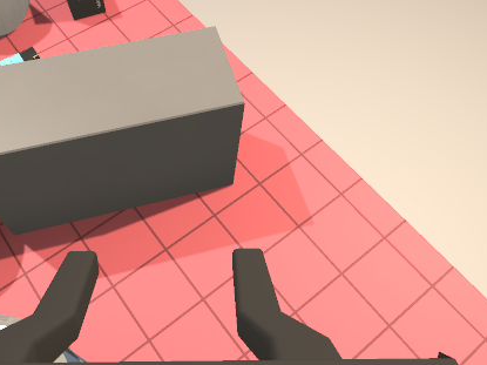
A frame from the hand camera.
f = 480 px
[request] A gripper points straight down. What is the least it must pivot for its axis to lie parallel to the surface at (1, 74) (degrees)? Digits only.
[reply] 90
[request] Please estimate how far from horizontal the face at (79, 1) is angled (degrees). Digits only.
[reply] 90
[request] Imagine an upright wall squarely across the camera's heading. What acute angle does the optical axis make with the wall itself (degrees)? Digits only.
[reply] 28
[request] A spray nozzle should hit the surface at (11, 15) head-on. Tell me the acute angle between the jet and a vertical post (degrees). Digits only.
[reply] 90
